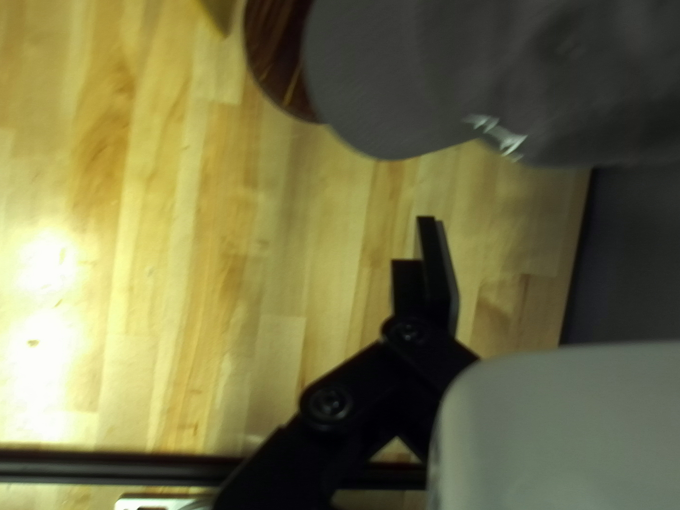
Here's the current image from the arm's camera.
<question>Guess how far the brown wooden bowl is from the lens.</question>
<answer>Estimated at 45.6 centimetres.</answer>
